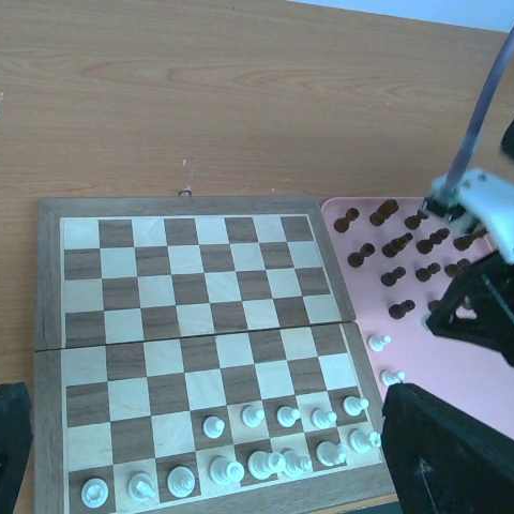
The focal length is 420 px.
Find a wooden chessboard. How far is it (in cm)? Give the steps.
Position in the image: (189, 310)
Opposite edges: (37, 356), (364, 354)
Apparent size = √((364 - 37)² + (356 - 354)²) = 327 px
True size ≈ 28.4 cm
Distance = focal length × true size / apparent size = 420 × 28.4 / 327 = 36.5 cm
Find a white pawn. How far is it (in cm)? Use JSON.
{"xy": [352, 404], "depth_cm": 35.7}
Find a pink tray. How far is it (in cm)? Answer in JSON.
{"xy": [471, 377], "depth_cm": 42.4}
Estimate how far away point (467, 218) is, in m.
0.28
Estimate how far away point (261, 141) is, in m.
0.51
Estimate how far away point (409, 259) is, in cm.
47.8
